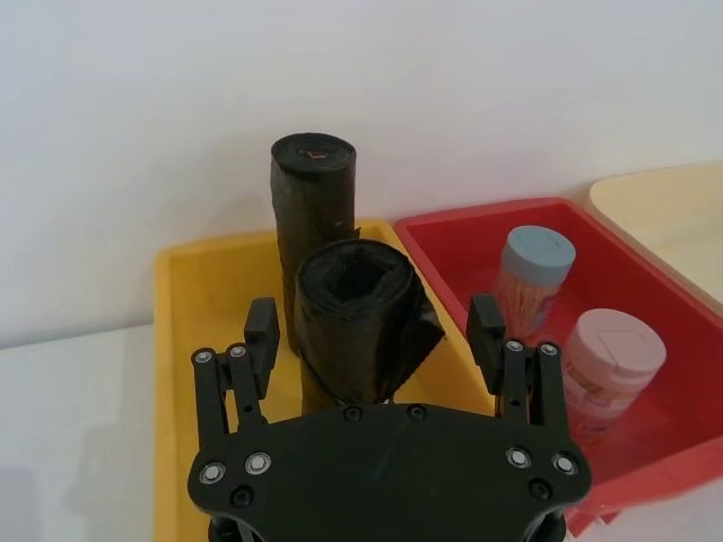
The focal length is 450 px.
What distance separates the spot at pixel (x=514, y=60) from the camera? The image puts the spot at pixel (x=514, y=60) at a depth of 0.334 meters.
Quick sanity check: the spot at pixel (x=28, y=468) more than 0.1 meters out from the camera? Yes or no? Yes
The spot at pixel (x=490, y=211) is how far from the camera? The z-distance from the camera to the spot at pixel (x=490, y=211) is 0.416 meters.
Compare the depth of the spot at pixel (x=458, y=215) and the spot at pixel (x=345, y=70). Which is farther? Of the spot at pixel (x=458, y=215) and the spot at pixel (x=345, y=70), the one with the larger depth is the spot at pixel (x=458, y=215).
